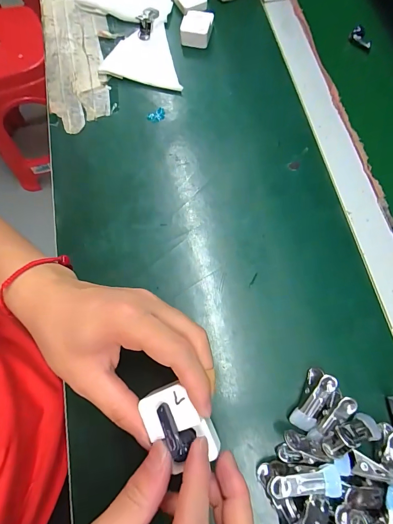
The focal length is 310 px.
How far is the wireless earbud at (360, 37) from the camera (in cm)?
40.3
